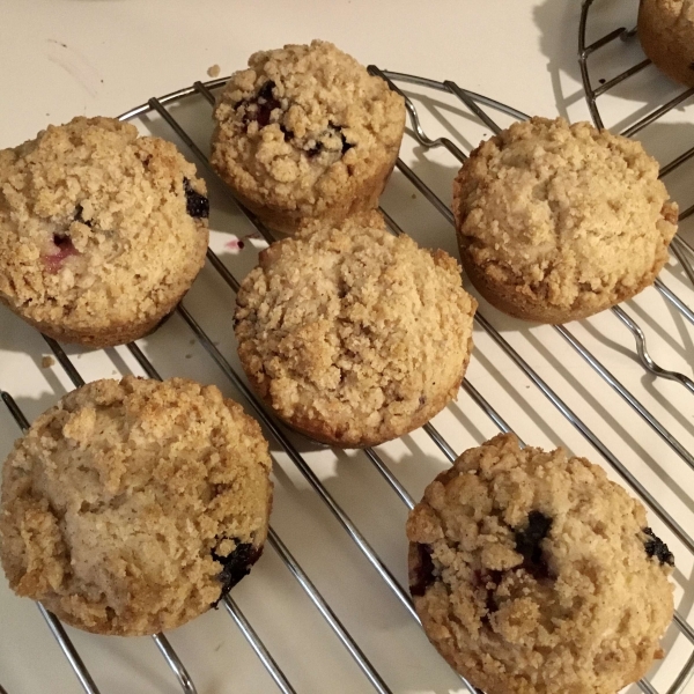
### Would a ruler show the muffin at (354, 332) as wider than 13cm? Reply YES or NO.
NO

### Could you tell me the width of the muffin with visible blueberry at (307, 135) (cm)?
roughly 6.5cm

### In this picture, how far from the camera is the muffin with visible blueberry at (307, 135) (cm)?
roughly 34.8cm

